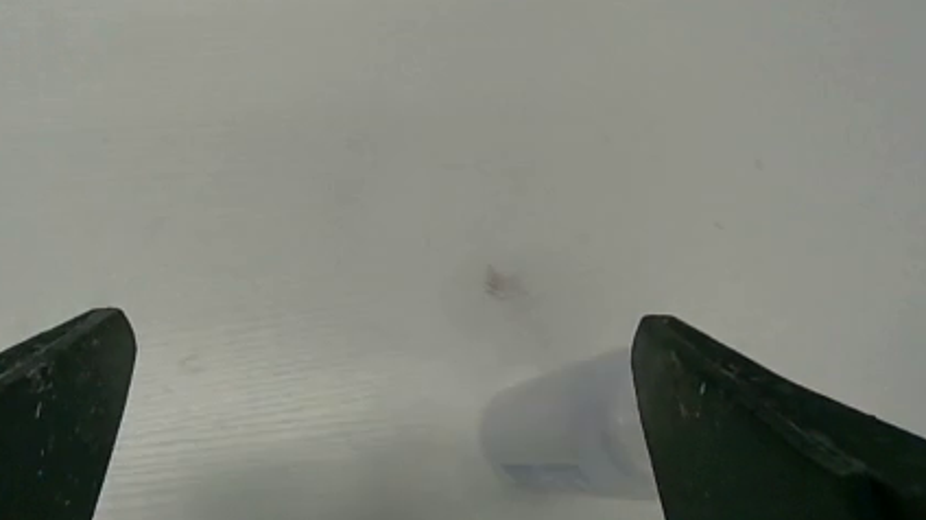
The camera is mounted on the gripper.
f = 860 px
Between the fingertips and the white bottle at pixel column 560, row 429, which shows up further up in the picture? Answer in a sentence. The fingertips are further up in the picture.
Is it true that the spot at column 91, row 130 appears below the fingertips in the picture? No.
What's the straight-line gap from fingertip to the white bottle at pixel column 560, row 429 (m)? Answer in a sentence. The white bottle at pixel column 560, row 429 is 0.120 m away.
